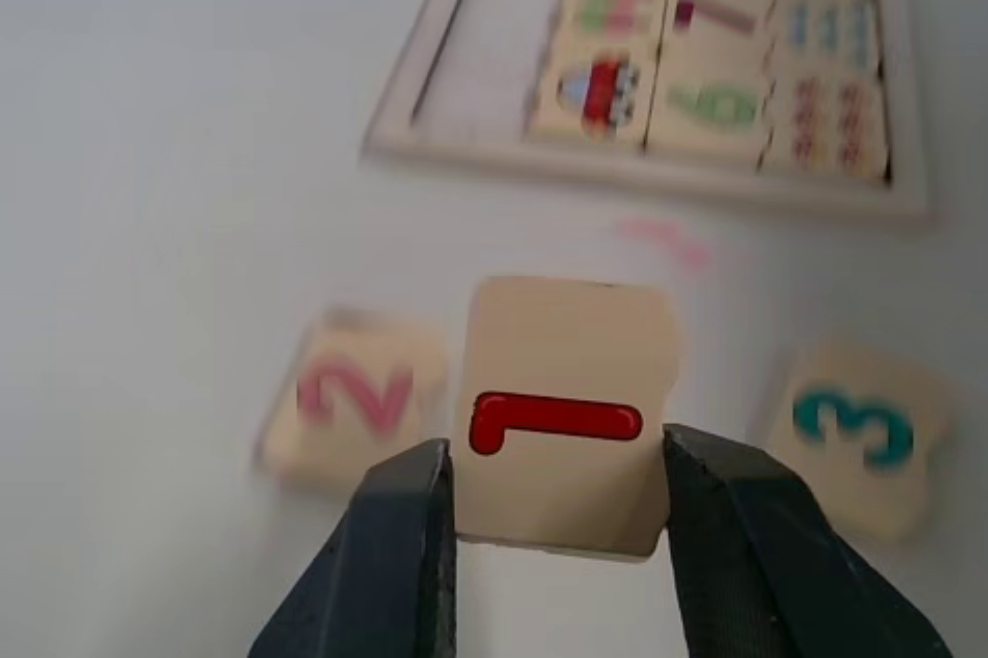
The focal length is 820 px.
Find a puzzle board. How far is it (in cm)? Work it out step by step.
Location: (725, 13)
Opposite edges: (405, 48), (910, 48)
Size in pixels = 910 − 405 = 505 px
True size ≈ 13.2 cm
Distance = focal length × true size / size in pixels = 820 × 13.2 / 505 = 21.4 cm
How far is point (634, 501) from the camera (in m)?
0.096
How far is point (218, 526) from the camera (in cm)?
14.6
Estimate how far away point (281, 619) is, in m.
0.069
